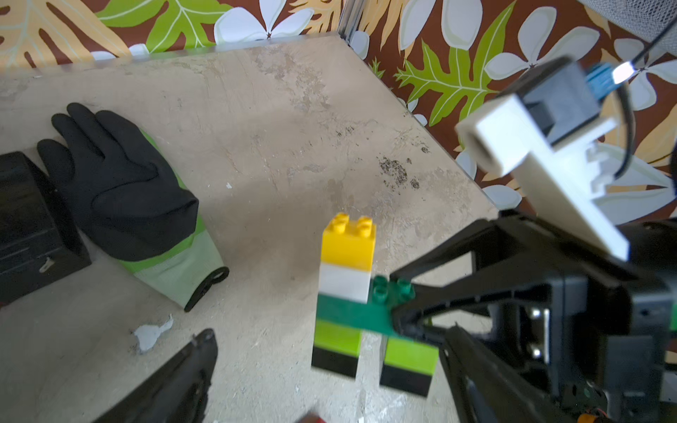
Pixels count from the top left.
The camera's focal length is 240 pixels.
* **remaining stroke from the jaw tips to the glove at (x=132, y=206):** 15.3 centimetres
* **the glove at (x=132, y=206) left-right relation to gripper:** Left
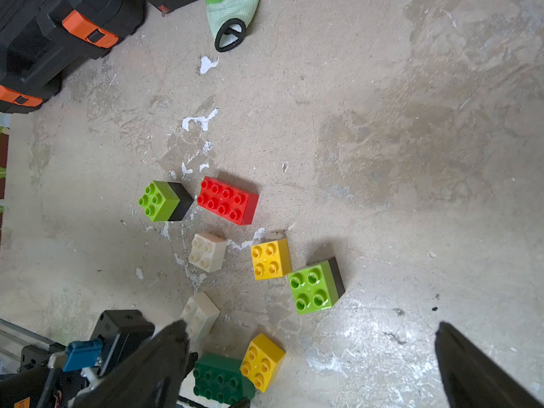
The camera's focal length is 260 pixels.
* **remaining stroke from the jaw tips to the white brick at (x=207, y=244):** 16.0 centimetres
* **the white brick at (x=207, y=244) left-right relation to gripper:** Left
